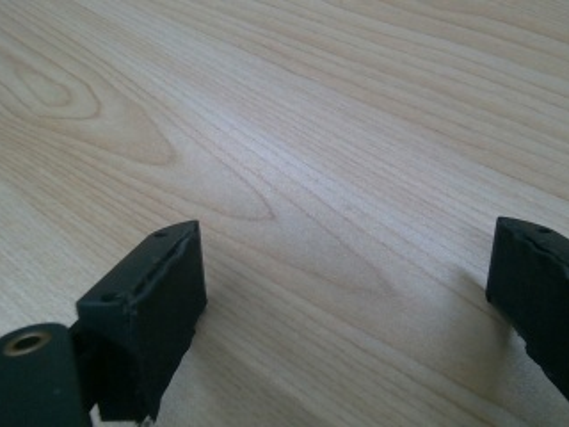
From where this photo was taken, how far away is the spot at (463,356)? Roughly 93 millimetres from the viewpoint.
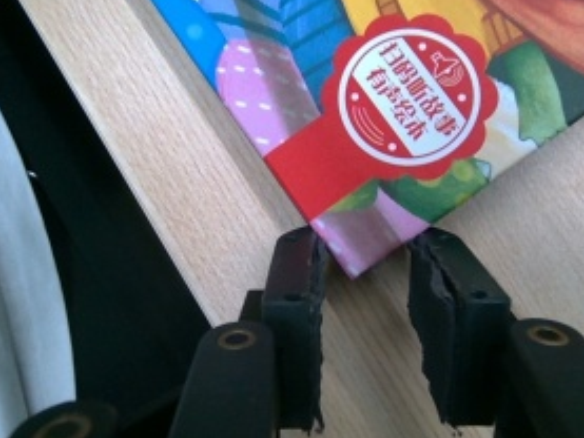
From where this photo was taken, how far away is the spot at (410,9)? Roughly 82 millimetres from the viewpoint.
